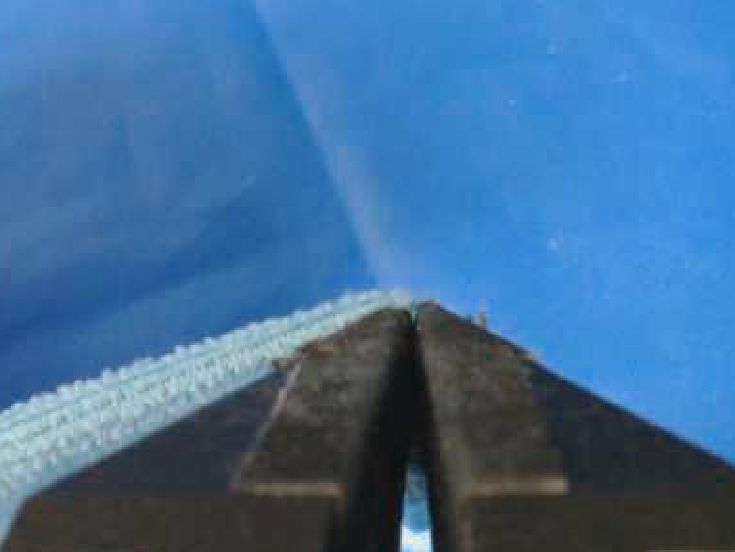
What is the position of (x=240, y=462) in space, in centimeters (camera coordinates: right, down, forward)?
(-1.0, 1.4, 9.4)

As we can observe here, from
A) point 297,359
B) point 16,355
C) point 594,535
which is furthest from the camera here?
point 16,355

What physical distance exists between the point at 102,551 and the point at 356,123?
0.864 feet

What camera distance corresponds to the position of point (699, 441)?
0.330 meters

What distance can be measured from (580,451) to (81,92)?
0.871ft

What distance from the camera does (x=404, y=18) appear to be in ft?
1.137

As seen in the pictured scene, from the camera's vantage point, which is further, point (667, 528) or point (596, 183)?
point (596, 183)

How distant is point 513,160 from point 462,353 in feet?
0.717

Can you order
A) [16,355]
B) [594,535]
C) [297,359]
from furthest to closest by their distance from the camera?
1. [16,355]
2. [297,359]
3. [594,535]

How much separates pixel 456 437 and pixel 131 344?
22.8cm

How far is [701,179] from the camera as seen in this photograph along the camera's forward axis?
1.138 feet

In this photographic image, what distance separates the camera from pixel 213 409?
0.108 m

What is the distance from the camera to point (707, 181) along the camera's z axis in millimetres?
347

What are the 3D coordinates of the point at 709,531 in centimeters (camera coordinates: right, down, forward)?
(2.3, 1.7, 8.1)

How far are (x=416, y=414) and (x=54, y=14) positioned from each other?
9.21 inches

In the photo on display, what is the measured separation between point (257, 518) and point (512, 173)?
0.863 feet

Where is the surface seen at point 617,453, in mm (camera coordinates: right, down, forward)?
(19, 14, 96)

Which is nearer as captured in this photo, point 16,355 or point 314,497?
point 314,497

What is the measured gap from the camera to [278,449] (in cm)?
9.7

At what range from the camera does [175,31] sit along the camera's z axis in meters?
0.344

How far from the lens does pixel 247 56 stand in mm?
341

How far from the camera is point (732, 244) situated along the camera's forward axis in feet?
1.126

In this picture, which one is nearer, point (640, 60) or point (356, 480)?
point (356, 480)
